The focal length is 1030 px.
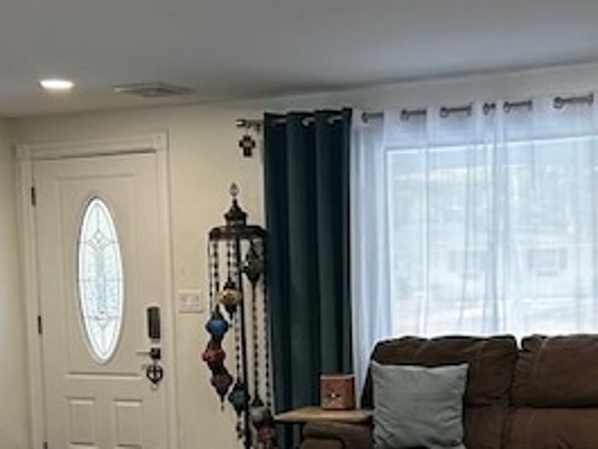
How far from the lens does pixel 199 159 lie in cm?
610

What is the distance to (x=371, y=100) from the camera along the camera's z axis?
18.5ft

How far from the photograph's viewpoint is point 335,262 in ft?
18.2

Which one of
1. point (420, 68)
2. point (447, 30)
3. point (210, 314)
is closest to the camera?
point (447, 30)

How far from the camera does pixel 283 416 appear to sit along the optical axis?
5.17 m

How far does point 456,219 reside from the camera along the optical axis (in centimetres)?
532

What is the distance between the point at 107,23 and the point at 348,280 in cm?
203

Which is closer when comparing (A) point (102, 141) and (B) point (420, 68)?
(B) point (420, 68)

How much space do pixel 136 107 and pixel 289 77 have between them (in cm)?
130

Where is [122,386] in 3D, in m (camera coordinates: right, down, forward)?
(-1.07, 1.00, 6.35)

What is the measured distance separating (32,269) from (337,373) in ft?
7.35

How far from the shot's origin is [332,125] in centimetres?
559

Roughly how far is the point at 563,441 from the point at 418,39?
190 centimetres

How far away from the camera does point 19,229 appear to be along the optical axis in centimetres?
667

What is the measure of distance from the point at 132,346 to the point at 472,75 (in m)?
2.63

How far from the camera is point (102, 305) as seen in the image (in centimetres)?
643

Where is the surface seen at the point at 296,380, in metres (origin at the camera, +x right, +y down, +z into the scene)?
(-0.01, 0.86, 5.62)

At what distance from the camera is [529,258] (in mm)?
5113

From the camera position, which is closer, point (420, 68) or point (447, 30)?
point (447, 30)

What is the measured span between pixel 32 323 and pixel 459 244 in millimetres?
2880

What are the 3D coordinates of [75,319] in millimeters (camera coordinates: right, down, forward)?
(-1374, 595, 6501)

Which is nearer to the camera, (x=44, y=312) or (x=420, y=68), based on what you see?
(x=420, y=68)

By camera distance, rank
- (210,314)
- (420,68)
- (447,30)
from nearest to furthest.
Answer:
(447,30) < (420,68) < (210,314)
